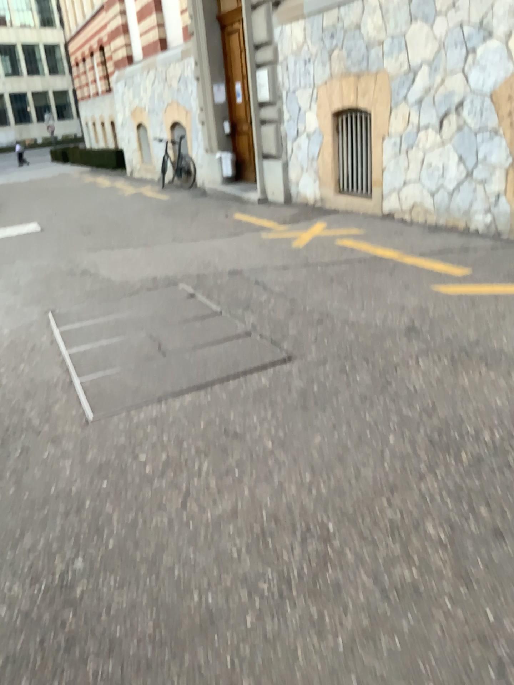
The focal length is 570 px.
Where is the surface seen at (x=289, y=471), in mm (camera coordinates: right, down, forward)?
(130, 533, 2244)

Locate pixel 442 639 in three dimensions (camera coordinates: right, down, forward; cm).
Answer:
(48, 79, 148)

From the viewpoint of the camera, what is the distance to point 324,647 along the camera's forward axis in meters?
1.50

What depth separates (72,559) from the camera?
1950 millimetres

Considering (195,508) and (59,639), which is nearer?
(59,639)

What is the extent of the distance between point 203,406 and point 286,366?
0.56 meters

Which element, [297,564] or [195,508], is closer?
[297,564]

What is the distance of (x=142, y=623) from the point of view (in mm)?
1657

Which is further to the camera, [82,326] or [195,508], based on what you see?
[82,326]

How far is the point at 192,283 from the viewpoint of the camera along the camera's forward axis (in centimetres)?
495

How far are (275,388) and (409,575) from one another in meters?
1.37

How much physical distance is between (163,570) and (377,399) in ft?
4.24

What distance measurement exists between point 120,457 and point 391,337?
1695 millimetres

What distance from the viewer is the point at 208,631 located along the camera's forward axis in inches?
62.9

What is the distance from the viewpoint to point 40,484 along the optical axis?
7.90 feet

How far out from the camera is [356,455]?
7.50 ft

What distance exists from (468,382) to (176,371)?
1.56m

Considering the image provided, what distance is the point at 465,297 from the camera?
12.5 feet

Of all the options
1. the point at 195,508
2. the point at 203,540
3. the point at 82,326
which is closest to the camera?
the point at 203,540

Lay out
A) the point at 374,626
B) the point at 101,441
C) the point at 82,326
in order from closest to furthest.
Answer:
the point at 374,626 < the point at 101,441 < the point at 82,326

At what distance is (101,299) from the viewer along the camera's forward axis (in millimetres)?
4816

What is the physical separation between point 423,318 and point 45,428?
2.26 meters

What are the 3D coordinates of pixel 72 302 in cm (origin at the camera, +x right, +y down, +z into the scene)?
(-155, -28, 484)
